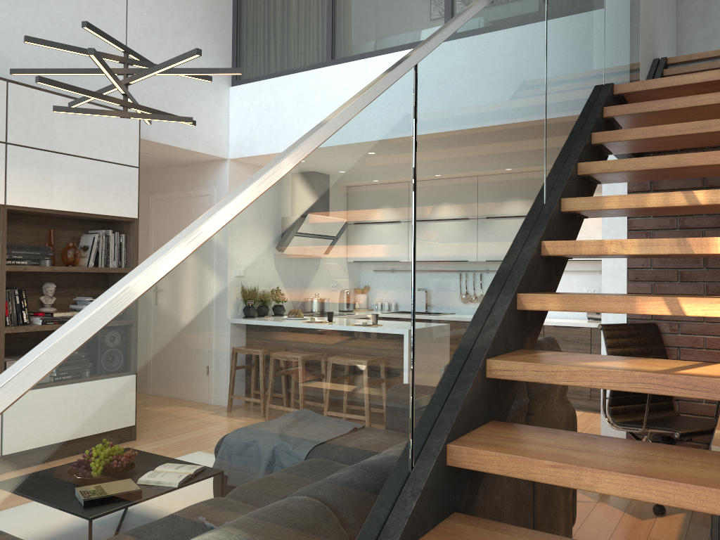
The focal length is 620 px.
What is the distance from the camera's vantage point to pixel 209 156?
5.94 meters

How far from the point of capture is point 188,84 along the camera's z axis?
222 inches

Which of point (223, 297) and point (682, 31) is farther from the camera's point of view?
point (682, 31)

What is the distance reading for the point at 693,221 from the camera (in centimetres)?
391

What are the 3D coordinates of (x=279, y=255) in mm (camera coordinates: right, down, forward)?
(-132, -24, 1022)

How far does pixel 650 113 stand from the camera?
9.51ft

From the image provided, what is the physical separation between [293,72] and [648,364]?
15.6ft

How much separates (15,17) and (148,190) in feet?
8.35

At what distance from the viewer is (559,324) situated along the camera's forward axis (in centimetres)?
611

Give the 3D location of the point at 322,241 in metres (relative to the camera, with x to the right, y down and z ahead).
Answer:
(-0.07, -0.05, 1.12)

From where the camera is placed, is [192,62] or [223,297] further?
[192,62]

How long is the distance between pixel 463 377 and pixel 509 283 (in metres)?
0.44

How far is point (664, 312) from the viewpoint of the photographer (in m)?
1.69

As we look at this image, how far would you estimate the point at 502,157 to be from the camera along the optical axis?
1922 millimetres

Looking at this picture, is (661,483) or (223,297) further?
(661,483)

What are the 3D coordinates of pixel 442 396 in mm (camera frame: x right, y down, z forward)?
(207, 317, 1559)

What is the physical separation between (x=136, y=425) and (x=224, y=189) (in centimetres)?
548

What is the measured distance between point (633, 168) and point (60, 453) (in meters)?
2.31

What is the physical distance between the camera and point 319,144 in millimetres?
1105

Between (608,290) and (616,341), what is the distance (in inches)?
19.5

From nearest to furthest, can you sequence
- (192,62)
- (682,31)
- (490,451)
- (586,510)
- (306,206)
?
(306,206)
(490,451)
(586,510)
(192,62)
(682,31)

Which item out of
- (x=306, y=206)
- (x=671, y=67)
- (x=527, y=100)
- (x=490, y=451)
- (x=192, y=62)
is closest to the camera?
(x=306, y=206)

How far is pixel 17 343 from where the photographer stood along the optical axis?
4.31 metres
